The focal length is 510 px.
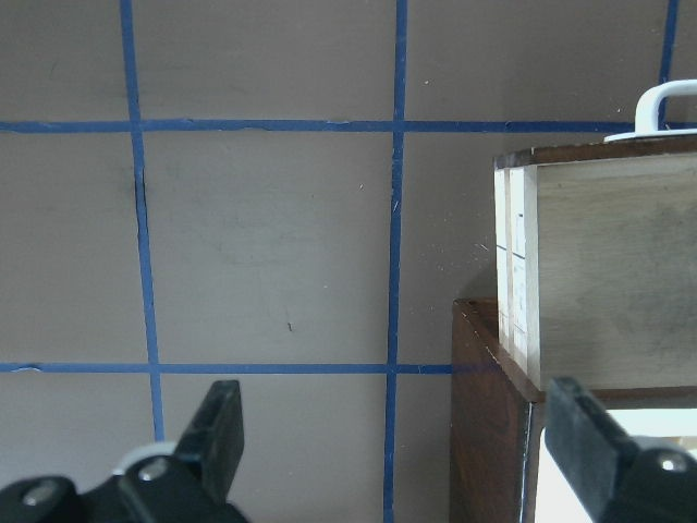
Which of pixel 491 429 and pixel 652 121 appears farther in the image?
pixel 491 429

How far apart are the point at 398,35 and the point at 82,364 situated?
43.9cm

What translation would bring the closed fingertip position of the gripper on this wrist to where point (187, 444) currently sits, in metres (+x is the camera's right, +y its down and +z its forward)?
(-0.048, 0.001, -0.049)

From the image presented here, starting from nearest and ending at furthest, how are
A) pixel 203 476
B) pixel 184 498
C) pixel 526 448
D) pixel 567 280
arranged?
pixel 184 498 → pixel 203 476 → pixel 526 448 → pixel 567 280

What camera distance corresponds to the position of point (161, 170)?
1.544ft

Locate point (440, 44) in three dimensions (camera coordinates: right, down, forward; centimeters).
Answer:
(7.4, -19.1, 45.1)

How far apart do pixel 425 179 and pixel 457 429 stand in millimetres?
241

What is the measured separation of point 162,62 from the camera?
45.1 centimetres

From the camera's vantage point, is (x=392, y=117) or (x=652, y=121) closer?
(x=652, y=121)

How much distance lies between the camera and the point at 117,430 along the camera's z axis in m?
0.525

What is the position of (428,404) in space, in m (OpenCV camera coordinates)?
(0.073, 0.148, 0.522)

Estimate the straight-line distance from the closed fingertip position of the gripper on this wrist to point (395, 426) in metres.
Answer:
0.392

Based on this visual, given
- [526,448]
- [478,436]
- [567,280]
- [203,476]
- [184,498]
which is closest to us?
[184,498]

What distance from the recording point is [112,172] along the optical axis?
47.1 centimetres

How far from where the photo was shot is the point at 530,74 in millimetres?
457

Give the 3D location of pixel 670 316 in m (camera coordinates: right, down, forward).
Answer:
(0.228, 0.041, 0.369)

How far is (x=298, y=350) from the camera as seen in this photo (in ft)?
1.668

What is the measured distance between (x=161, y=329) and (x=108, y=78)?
9.35 inches

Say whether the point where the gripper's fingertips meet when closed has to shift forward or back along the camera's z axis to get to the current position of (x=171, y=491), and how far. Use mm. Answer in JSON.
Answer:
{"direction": "back", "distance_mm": 69}

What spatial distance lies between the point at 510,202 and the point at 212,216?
27.8 centimetres

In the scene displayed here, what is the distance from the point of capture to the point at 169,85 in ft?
1.494

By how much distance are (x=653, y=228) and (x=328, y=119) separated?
0.915 feet

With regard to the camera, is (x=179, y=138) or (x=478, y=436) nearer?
(x=478, y=436)

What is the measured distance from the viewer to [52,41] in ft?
1.466

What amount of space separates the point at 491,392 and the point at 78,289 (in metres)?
0.394

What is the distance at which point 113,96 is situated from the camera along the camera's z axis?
457 millimetres

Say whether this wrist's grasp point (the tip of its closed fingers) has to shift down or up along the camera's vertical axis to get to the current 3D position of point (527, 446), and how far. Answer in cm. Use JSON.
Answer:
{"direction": "down", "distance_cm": 7.1}
